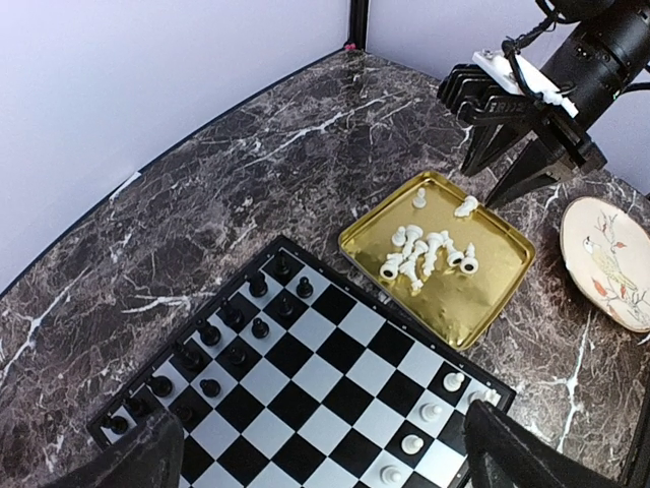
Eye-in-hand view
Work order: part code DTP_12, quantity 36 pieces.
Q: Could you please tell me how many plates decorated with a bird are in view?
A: Just one plate.
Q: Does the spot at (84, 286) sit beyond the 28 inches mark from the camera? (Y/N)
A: N.
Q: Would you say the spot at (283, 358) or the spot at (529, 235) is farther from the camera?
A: The spot at (529, 235).
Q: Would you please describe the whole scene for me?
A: A chessboard has dark pieces set up along one side and some white pieces along the opposite side. More white pieces lie in a gold-coloured tray beside it, below a black robotic gripper. A decorated plate sits off to the right.
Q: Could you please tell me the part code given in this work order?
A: The part code is DTP_12.
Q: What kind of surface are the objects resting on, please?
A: A dark, marble-patterned tabletop with pale veins.
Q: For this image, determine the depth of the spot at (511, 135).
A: 10.0 inches.
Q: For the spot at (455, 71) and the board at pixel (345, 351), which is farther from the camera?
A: The board at pixel (345, 351).
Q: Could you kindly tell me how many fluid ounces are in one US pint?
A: There are 16 US fluid ounces in one US pint.
